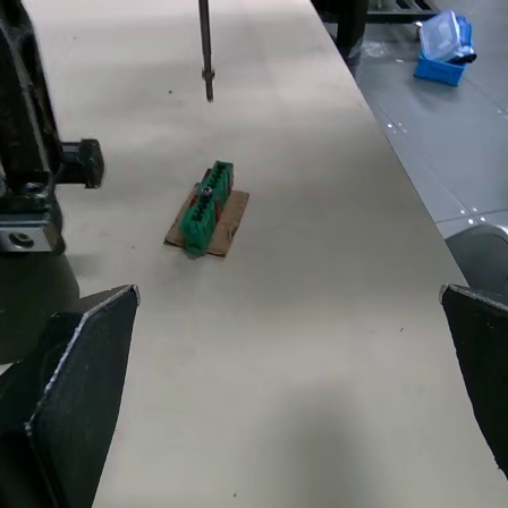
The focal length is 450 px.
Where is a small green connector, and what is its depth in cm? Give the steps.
Position in the image: (204, 210)
Edge pixels: (191, 200), (220, 213)
Apparent span = √((220 − 191)² + (213 − 200)²) = 32 px
Actual span ≈ 1.3 cm
Depth = focal length × actual span ÷ apparent span = 450 × 1.3 ÷ 32 = 18.3 cm
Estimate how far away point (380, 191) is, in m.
0.216
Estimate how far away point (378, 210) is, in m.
0.207
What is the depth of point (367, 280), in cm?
17.9
